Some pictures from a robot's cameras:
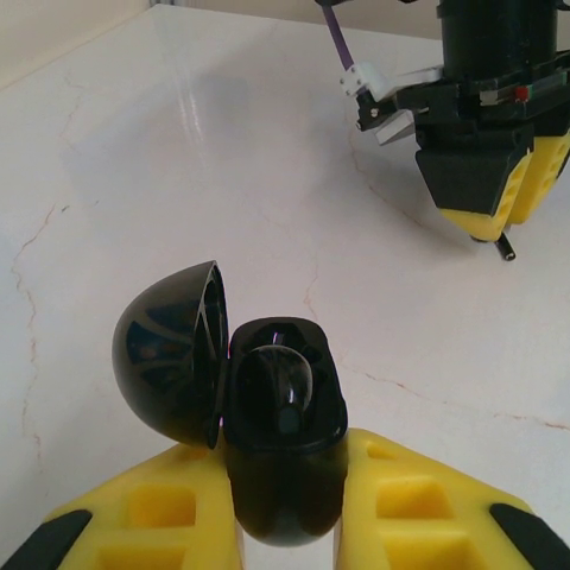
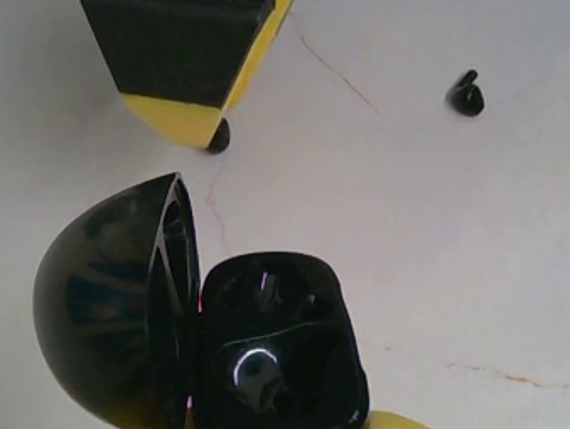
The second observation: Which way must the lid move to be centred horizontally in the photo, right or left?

Right

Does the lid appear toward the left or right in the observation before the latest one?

Left

